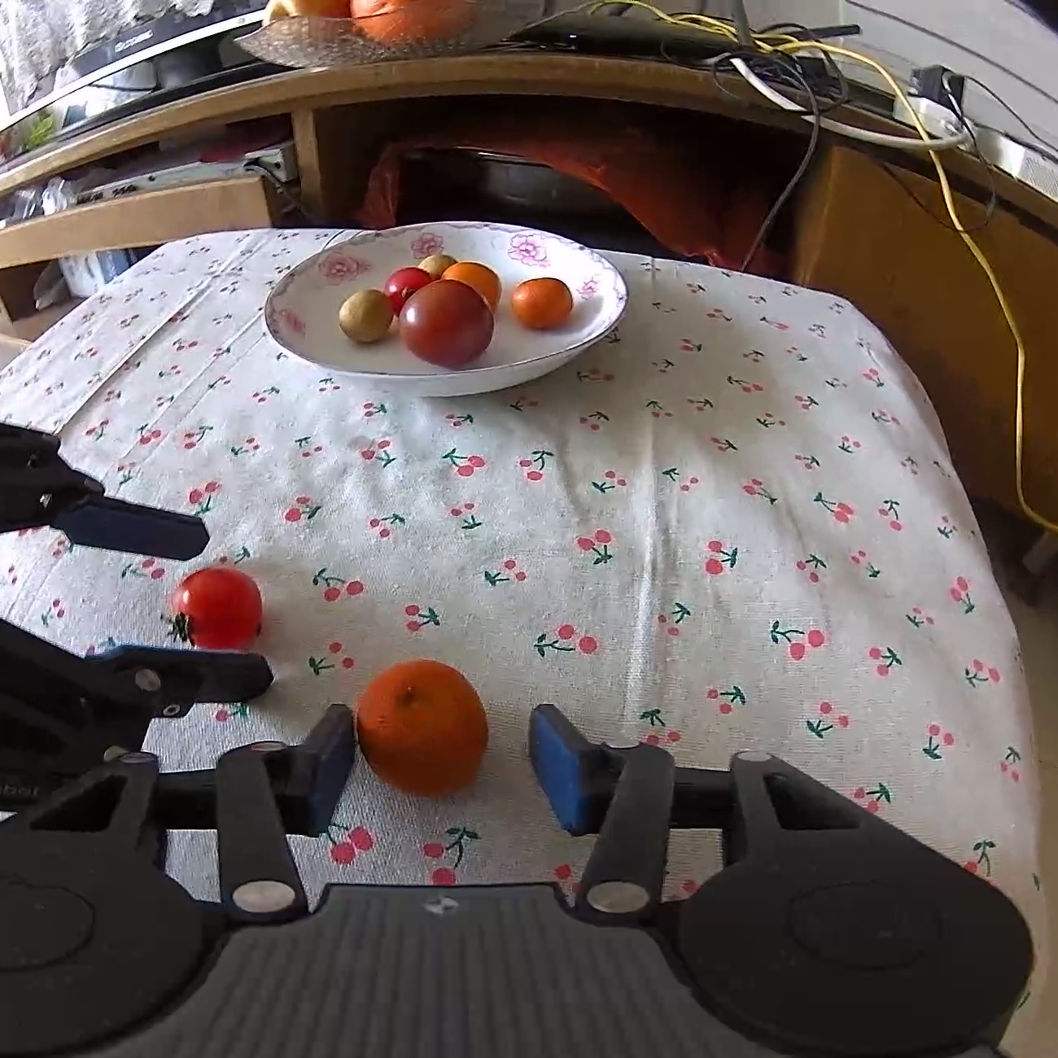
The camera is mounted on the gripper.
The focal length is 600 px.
<question>To centre the white floral plate near (304, 303) in the shot, which way should the camera pan, right or left?
[1] left [2] right</question>
<answer>[1] left</answer>
<question>Would the white floral plate near (304, 303) sit on the right once the photo is rotated through 180 degrees?
[1] no [2] yes</question>
<answer>[2] yes</answer>
